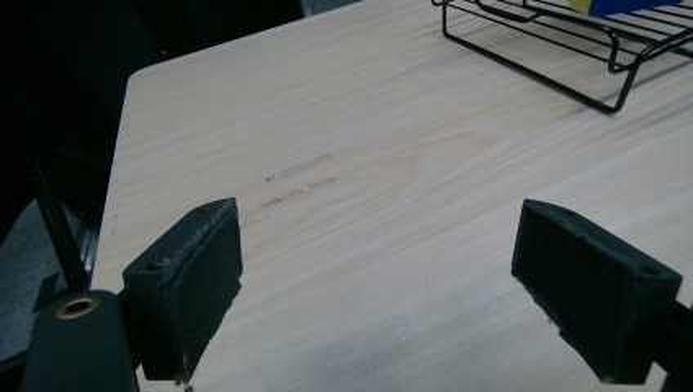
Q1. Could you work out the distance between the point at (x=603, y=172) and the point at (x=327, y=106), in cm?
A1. 21

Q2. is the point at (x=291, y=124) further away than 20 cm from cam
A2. yes

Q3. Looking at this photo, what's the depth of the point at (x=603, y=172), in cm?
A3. 21

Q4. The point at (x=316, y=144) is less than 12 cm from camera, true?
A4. no

